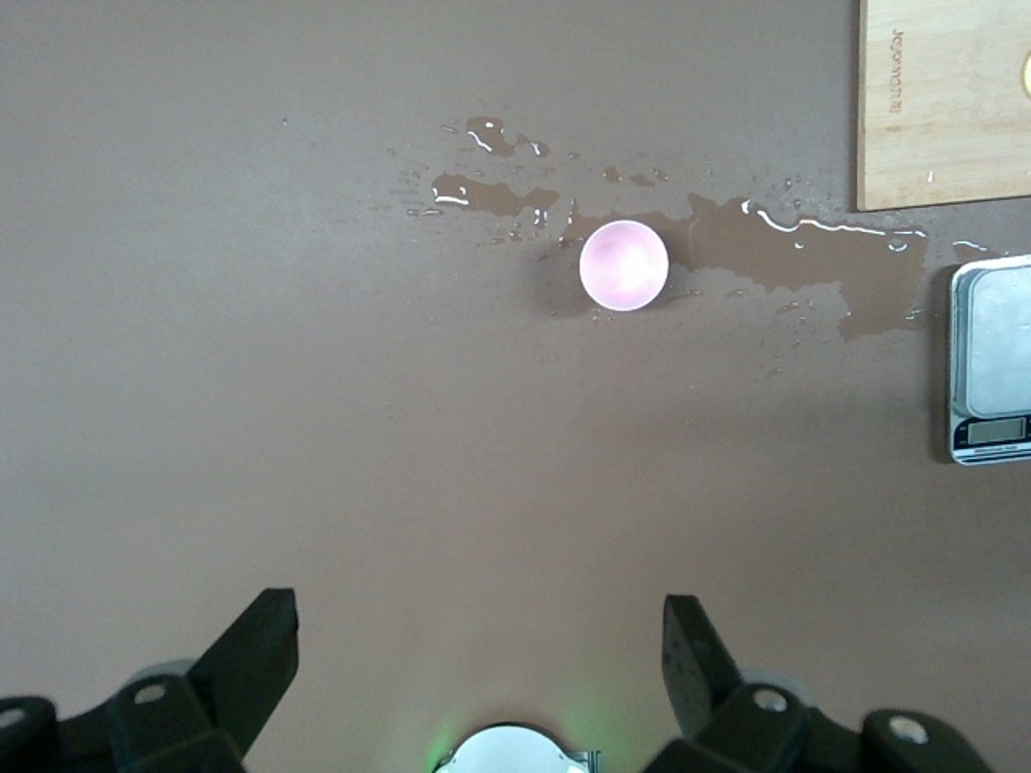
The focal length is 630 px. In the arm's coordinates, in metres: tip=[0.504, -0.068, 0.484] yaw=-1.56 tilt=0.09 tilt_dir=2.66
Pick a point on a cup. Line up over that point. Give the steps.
Cup: at (621, 263)
Going straight down, the gripper lands at: (530, 374)
Offset right in the image ≈ 0.085 m
Offset up in the image ≈ 0.108 m
Image right, in the arm's axes = (cos(yaw), sin(yaw)) = (cos(-1.56), sin(-1.56)) = (0.011, -1.000)
Image up, in the arm's axes = (-sin(yaw), cos(yaw)) = (1.000, 0.011)
Move = offset right * image right + offset up * image up = 0.085 * (0.011, -1.000) + 0.108 * (1.000, 0.011) = (0.109, -0.084) m
Goal = tip + move = (0.504, -0.068) + (0.109, -0.084) = (0.613, -0.152) m
Distance to move = sqrt(0.109^2 + (-0.084)^2) = 0.138 m
Lined up before moving (within 0.02 m)? 0.138 >= 0.02, so no
